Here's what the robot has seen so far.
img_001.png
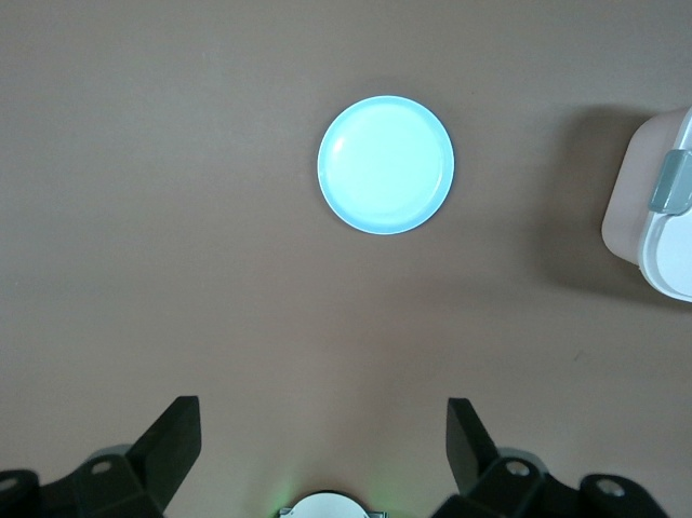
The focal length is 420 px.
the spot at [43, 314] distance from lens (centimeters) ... 66.3
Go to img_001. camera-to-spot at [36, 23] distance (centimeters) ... 57.0
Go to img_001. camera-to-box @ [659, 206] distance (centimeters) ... 43.6
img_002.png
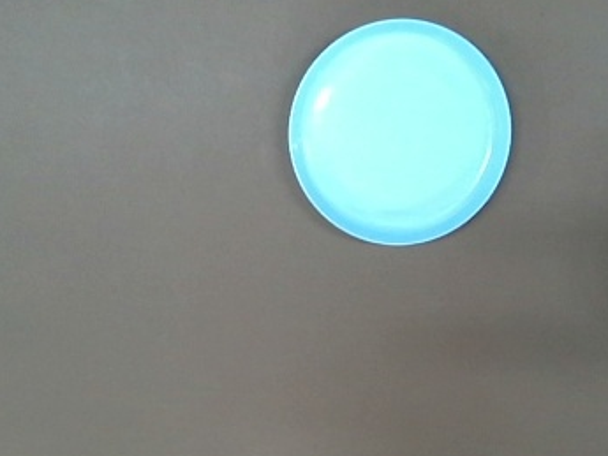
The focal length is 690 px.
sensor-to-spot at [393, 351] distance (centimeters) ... 62.0
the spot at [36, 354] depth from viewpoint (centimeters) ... 65.5
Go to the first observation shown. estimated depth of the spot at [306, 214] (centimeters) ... 60.9
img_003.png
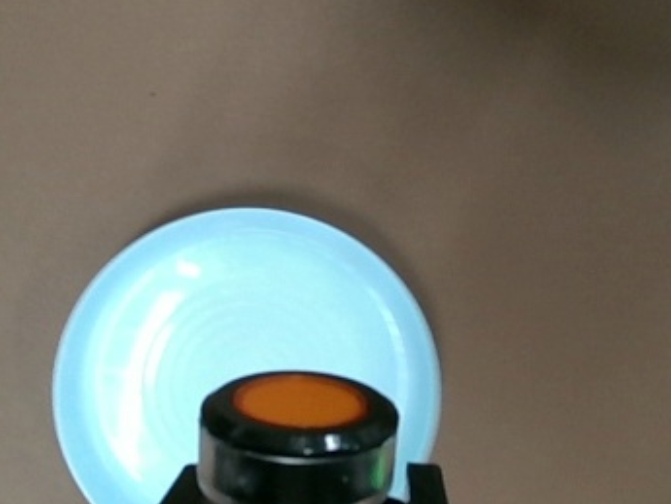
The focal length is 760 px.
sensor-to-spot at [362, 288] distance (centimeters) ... 37.7
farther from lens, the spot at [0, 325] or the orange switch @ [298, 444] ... spot at [0, 325]
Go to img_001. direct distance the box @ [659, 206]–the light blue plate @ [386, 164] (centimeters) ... 32.2
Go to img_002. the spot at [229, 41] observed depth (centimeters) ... 60.1
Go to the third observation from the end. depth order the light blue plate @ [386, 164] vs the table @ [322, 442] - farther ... table
